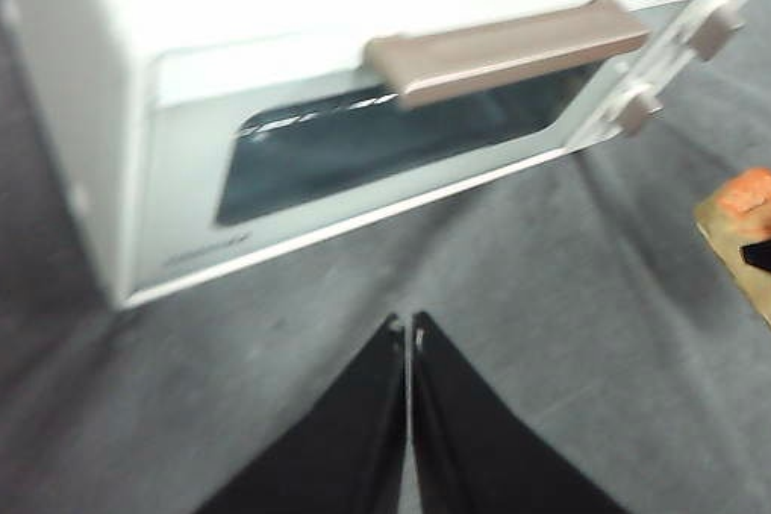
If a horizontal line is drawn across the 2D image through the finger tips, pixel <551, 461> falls below it.
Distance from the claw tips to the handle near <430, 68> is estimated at 13.8 centimeters.
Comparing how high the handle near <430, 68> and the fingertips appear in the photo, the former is higher.
